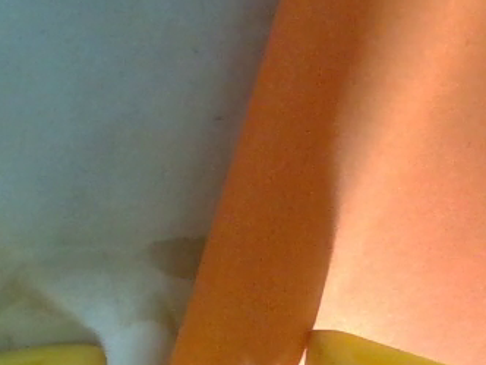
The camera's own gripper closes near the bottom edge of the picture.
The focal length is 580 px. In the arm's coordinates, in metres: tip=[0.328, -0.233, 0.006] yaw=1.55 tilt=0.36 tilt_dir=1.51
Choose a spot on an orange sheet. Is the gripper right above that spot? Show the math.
Orange sheet: at (457, 112)
Going straight down, the gripper lands at: (194, 356)
Offset right in the image ≈ 0.040 m
Offset up in the image ≈ 0.039 m
Image right, in the arm's axes = (cos(yaw), sin(yaw)) = (cos(1.55), sin(1.55)) = (0.021, 1.000)
Image up, in the arm's axes = (-sin(yaw), cos(yaw)) = (-1.000, 0.021)
Move = offset right × image right + offset up × image up = 0.040 × (0.021, 1.000) + 0.039 × (-1.000, 0.021) = (-0.038, 0.041) m
New position = tip + move = (0.328, -0.233) + (-0.038, 0.041) = (0.290, -0.192) m
Distance to move = √((-0.038)² + 0.041²) = 0.056 m
Lined up (within 0.02 m)? 0.056 ≥ 0.02, so no
